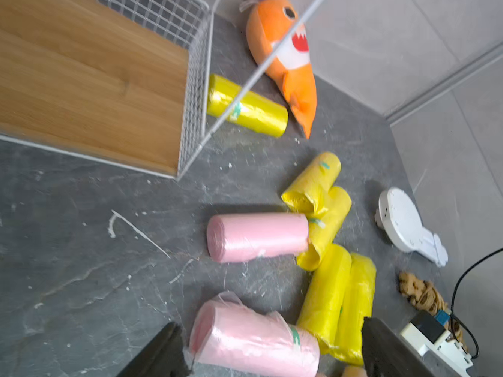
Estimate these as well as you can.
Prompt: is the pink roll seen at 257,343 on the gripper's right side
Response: Nope.

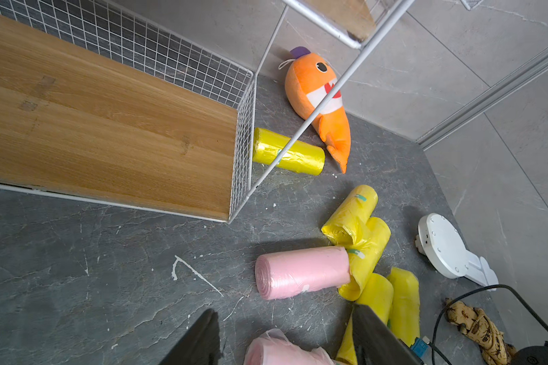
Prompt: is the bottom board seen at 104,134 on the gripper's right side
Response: Nope.

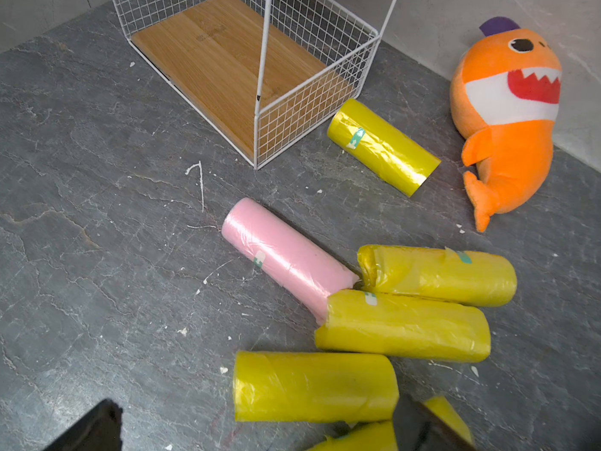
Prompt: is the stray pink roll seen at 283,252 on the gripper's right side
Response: Yep.

